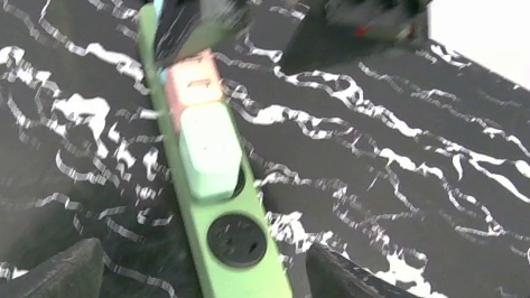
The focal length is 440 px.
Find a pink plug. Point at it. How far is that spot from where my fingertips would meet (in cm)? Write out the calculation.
Where the fingertips would meet: at (204, 258), depth ≈ 14.9 cm
Pink plug: at (192, 78), depth ≈ 24.9 cm
Forward = object depth - fingertip depth = 24.9 - 14.9 = 10.0 cm
Right of the fingertips ≈ -0.8 cm
Down from the fingertips ≈ -8.9 cm
Straight-line distance = √(forward² + right² + down²) = √(10.0² + (-0.8)² + (-8.9)²) = 13.4 cm
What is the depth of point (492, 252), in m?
0.32
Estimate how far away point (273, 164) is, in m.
0.33
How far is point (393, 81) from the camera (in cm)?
38.2
